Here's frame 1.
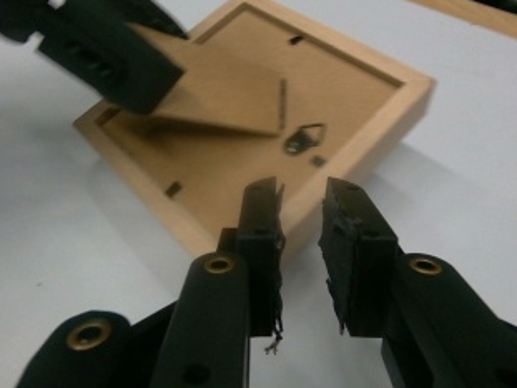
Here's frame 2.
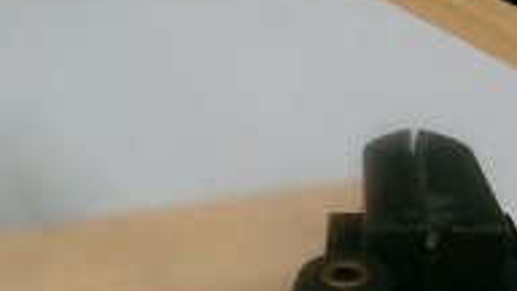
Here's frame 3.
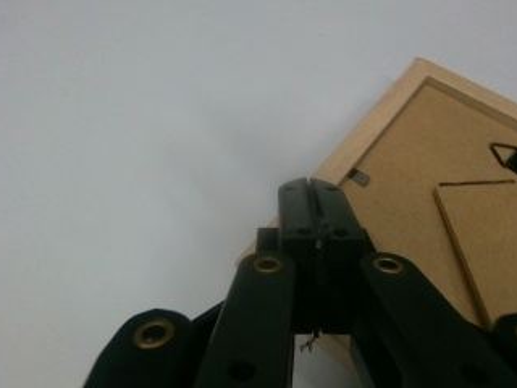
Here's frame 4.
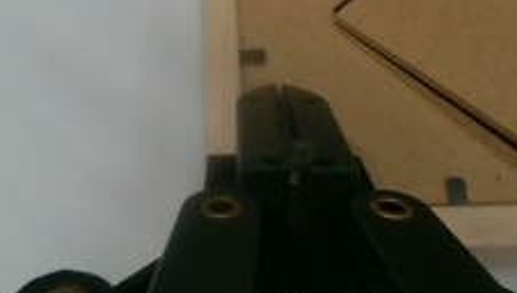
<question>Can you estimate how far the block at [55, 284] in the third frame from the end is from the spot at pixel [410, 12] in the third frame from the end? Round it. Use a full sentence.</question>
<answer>A straight line from the spot at pixel [410, 12] in the third frame from the end to the block at [55, 284] in the third frame from the end would be 15 inches long.</answer>
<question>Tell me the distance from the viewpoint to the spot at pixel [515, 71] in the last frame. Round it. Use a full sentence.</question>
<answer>The range from the camera to the spot at pixel [515, 71] in the last frame is 6 inches.</answer>
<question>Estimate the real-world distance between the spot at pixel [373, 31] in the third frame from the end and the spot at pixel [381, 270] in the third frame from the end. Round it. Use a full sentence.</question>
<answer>The spot at pixel [381, 270] in the third frame from the end lies at a distance from the spot at pixel [373, 31] in the third frame from the end of about 13 inches.</answer>
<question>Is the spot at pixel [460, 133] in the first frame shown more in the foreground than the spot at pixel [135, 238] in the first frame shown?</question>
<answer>no</answer>
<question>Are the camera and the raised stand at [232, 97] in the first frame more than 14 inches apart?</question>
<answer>no</answer>
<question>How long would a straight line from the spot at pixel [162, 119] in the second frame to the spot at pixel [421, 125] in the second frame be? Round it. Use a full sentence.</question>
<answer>In the real scene, the spot at pixel [162, 119] in the second frame and the spot at pixel [421, 125] in the second frame are separated by 6 inches, point to point.</answer>
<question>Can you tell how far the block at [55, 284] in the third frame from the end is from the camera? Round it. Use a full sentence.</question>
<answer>The camera is separated from the block at [55, 284] in the third frame from the end by 5 inches.</answer>
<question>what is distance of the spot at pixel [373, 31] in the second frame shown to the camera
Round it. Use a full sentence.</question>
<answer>As far as I can tell, the spot at pixel [373, 31] in the second frame shown is 15 inches from the camera.</answer>
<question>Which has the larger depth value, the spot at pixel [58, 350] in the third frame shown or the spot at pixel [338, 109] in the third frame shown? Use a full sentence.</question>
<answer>Between the spot at pixel [58, 350] in the third frame shown and the spot at pixel [338, 109] in the third frame shown, the greater distance from the camera belongs to the spot at pixel [338, 109] in the third frame shown.</answer>
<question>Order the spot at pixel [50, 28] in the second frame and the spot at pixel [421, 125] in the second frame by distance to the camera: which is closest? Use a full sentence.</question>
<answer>The spot at pixel [50, 28] in the second frame and the spot at pixel [421, 125] in the second frame differ in depth, and the closer of them is the spot at pixel [421, 125] in the second frame.</answer>
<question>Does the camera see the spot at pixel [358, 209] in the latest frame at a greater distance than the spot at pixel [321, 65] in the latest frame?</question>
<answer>no</answer>
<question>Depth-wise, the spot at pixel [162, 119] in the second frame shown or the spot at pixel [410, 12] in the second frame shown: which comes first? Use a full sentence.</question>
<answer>Looking at the spot at pixel [162, 119] in the second frame shown and the spot at pixel [410, 12] in the second frame shown, what sits nearer the lens is the spot at pixel [162, 119] in the second frame shown.</answer>
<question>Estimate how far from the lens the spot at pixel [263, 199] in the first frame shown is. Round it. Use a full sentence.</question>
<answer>The distance between the lens and the spot at pixel [263, 199] in the first frame shown is 4 inches.</answer>
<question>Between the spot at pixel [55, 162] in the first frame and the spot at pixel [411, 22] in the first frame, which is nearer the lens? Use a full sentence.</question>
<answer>Depth-wise, of the spot at pixel [411, 22] in the first frame and the spot at pixel [55, 162] in the first frame, the nearer is the spot at pixel [55, 162] in the first frame.</answer>
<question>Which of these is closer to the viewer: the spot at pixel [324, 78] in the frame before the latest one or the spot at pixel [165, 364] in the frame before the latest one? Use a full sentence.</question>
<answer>Between the spot at pixel [324, 78] in the frame before the latest one and the spot at pixel [165, 364] in the frame before the latest one, the lens is nearest to the spot at pixel [165, 364] in the frame before the latest one.</answer>
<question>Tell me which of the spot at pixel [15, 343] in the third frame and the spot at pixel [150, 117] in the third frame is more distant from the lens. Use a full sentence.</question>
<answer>Of the spot at pixel [15, 343] in the third frame and the spot at pixel [150, 117] in the third frame, the camera is farther from the spot at pixel [150, 117] in the third frame.</answer>
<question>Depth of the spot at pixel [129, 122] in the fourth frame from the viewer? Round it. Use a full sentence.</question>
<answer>Looking through the camera, the spot at pixel [129, 122] in the fourth frame is about 6 inches away.</answer>
